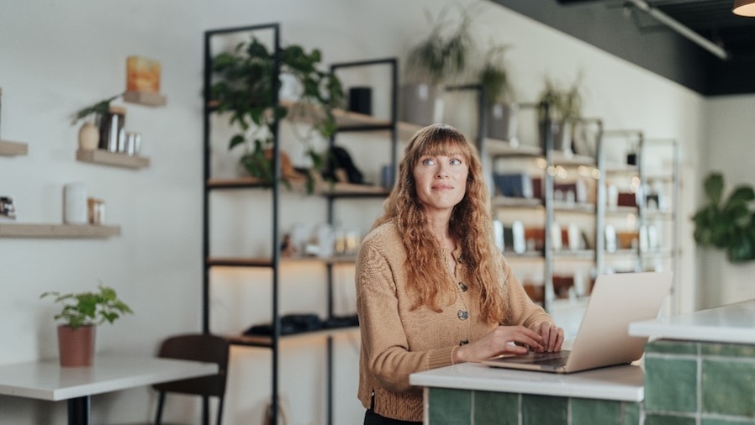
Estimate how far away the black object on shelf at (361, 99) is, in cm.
562.5
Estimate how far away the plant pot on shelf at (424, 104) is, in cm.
602.7
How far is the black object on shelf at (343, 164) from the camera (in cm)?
555.5
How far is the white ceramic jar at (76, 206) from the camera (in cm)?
412.9
